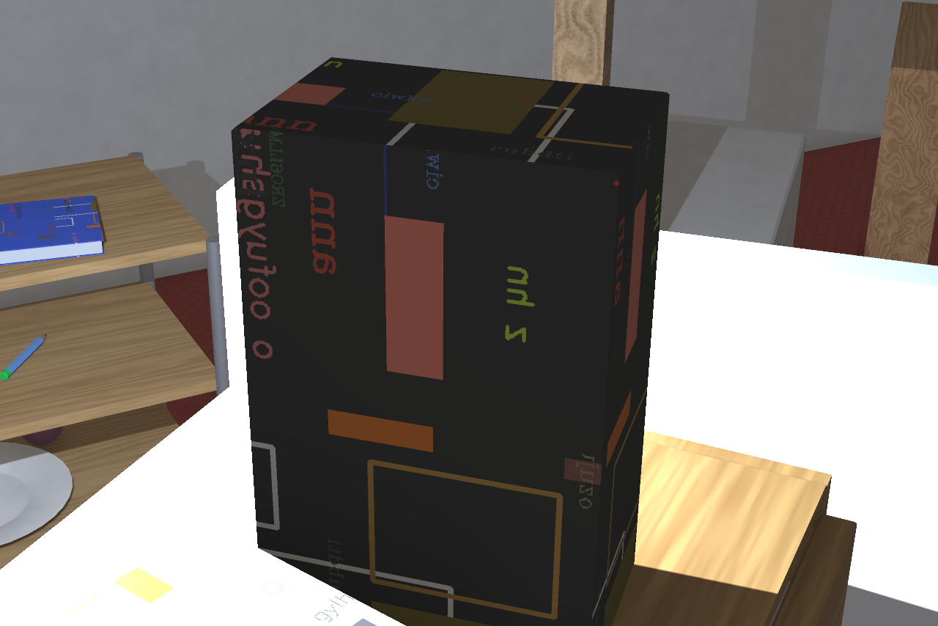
The box located at x=451, y=336 is how far from the point at x=435, y=279 in inches?
Answer:
0.6 inches
Under 28 inches from the camera, the point at x=637, y=218? (Y/N)
Answer:
Y
What is the depth value of the box located at x=451, y=336 in inches?
Answer:
13.9 inches
Q: distance between the point at x=679, y=394 and the point at x=761, y=183 in inches?
Answer:
64.1 inches
